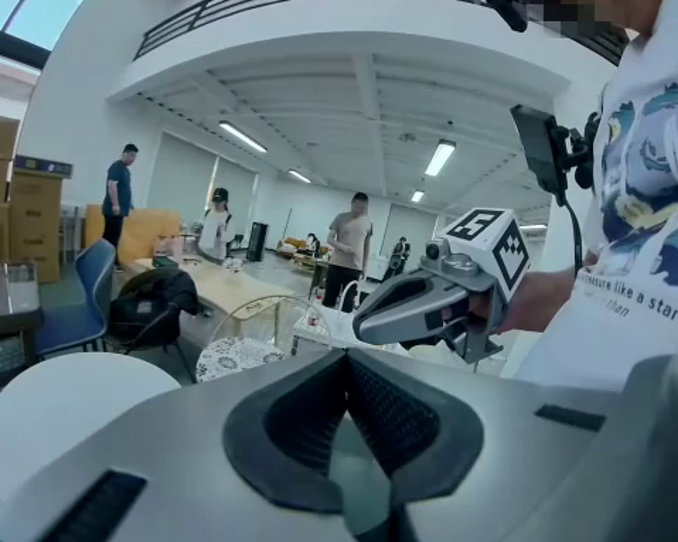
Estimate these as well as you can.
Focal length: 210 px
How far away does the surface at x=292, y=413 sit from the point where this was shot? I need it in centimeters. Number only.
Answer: 7.4
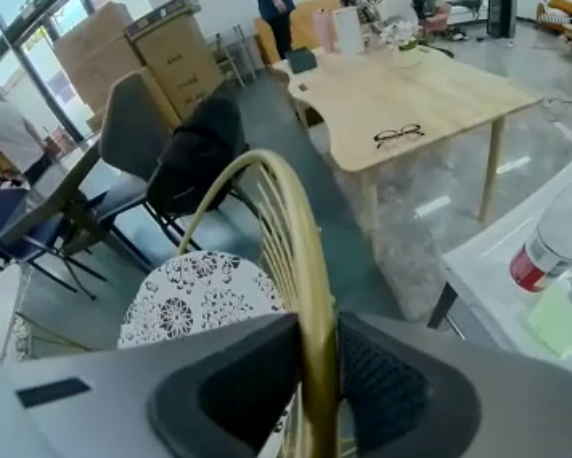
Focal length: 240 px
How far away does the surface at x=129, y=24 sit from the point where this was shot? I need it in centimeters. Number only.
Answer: 163.6
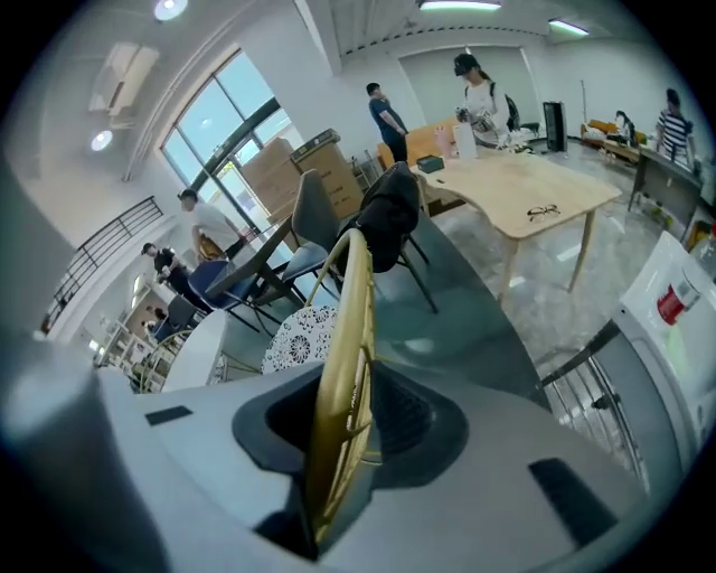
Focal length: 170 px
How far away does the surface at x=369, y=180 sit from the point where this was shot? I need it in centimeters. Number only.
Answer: 307.4
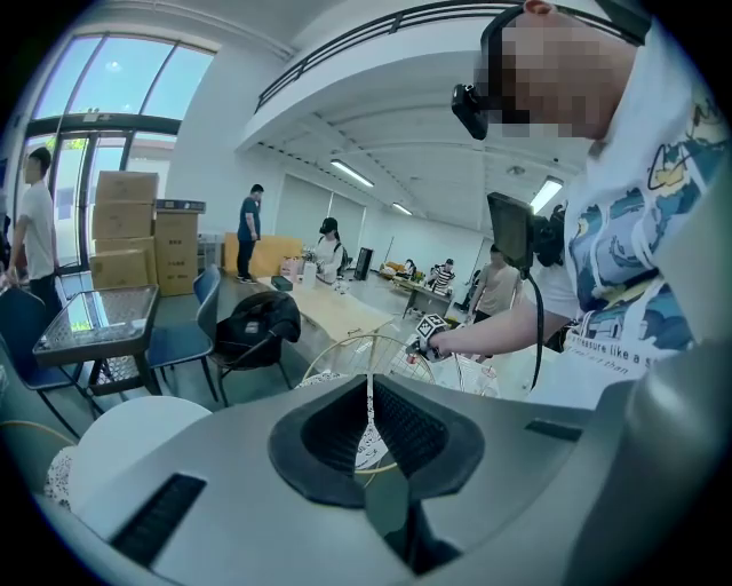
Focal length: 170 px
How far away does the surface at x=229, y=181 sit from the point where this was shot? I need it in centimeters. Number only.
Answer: 242.7
